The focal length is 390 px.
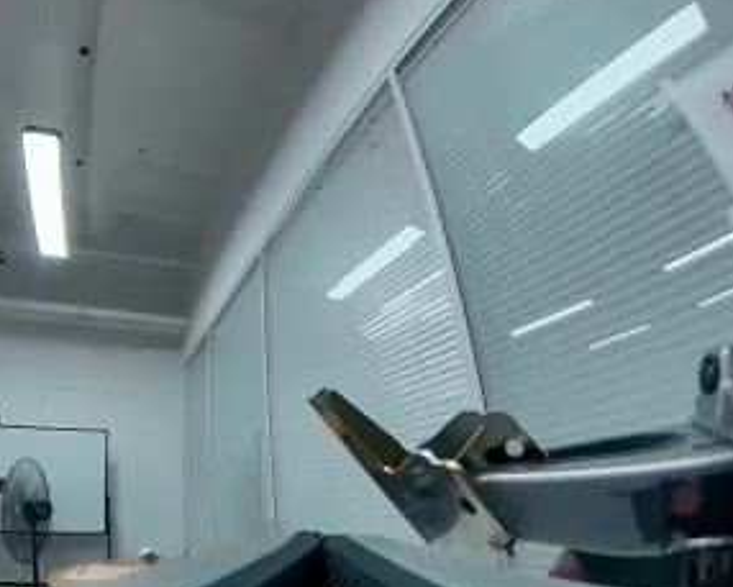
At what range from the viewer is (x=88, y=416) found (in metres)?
2.89

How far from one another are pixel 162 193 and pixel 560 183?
3.24 meters

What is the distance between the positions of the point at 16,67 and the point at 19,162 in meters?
0.93

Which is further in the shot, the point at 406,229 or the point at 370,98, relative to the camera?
the point at 370,98

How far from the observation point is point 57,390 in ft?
9.33

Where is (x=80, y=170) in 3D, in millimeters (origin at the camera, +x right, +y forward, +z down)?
(-2329, 2702, -1097)

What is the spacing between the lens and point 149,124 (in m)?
2.48

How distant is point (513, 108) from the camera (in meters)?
0.80

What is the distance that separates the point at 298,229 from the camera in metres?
1.64

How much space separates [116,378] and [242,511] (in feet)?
7.66

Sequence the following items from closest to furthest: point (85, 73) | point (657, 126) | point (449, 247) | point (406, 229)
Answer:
point (657, 126) → point (449, 247) → point (406, 229) → point (85, 73)

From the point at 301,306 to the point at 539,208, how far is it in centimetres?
98.3

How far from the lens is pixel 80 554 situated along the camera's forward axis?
7.370 feet

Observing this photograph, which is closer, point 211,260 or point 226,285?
point 226,285

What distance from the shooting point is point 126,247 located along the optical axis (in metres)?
3.43

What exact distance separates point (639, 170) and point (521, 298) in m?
0.30

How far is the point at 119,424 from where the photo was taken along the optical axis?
3.01m

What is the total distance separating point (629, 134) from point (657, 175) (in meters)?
0.09

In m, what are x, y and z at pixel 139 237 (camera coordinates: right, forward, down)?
(-2.185, 3.414, -0.599)

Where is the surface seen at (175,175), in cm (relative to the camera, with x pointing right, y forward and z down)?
(-154.6, 294.7, -101.0)

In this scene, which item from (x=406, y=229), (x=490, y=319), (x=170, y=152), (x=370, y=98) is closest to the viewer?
(x=490, y=319)

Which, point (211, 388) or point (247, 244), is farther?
point (211, 388)

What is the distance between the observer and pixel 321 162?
4.923 ft
